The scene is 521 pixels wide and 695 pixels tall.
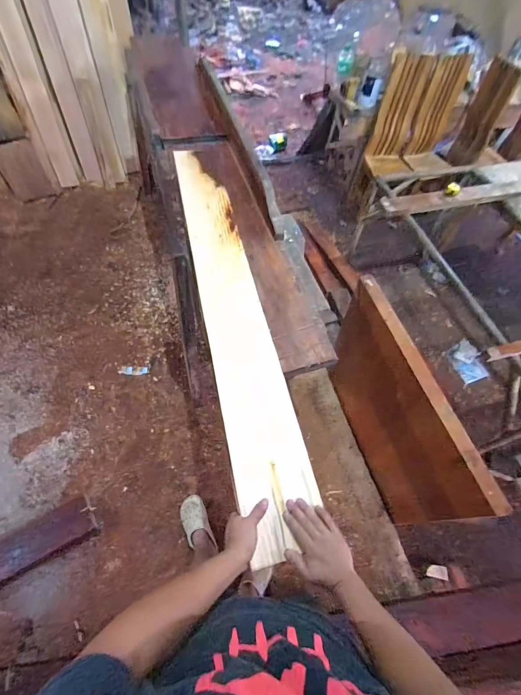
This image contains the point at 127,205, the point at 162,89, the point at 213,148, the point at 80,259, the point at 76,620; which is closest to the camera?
the point at 76,620

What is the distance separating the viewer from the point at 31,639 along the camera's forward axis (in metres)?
0.932

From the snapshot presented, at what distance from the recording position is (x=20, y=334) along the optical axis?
5.152 feet

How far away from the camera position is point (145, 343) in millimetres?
1653

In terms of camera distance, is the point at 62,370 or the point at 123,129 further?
the point at 123,129

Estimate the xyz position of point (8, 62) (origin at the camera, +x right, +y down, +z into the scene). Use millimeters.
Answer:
(-1341, -1474, 1811)

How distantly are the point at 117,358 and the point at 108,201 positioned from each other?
45.96 inches

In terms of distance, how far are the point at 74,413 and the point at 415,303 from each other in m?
2.431

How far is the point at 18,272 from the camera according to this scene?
179.8 cm

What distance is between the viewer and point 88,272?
1.843 meters

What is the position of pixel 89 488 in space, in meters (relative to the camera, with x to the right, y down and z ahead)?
(-0.717, 0.596, 1.217)

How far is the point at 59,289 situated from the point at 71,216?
59.5 centimetres

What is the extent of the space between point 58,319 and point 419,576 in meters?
2.321

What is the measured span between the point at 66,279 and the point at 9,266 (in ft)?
1.095

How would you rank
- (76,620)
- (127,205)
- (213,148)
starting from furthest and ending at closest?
(127,205), (213,148), (76,620)

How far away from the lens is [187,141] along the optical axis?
139.5cm

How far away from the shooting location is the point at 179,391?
4.904ft

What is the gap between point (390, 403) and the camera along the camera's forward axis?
1.095 meters

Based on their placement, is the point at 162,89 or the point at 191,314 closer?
the point at 191,314

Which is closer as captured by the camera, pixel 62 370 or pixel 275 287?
pixel 275 287

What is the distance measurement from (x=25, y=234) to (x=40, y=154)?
50.8cm

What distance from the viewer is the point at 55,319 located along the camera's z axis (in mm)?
1656

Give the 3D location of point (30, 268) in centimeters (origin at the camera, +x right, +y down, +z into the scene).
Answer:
(-132.7, -43.0, 182.4)
